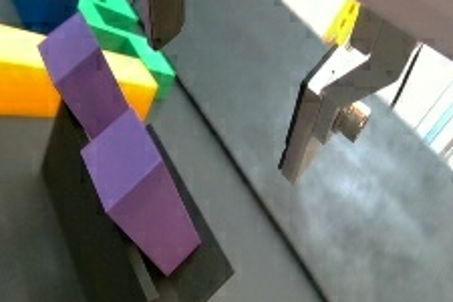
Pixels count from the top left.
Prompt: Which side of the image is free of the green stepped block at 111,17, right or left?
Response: right

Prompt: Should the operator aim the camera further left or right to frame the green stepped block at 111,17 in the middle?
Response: left

